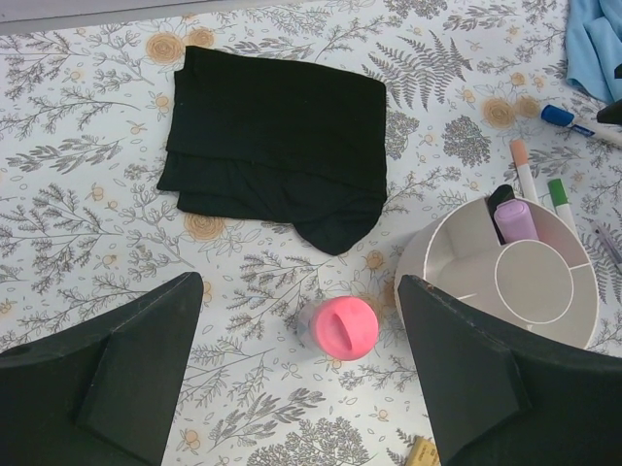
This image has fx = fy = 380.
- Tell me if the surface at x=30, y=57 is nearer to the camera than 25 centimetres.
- no
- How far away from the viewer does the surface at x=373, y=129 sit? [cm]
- It's 40.0 centimetres away.
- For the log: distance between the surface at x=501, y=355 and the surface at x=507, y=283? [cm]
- About 24.1 centimetres apart.
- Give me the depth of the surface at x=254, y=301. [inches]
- 14.4 inches.
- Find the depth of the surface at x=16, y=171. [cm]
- Roughly 36.6 centimetres from the viewpoint.
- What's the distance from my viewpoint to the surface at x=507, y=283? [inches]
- 11.3 inches.
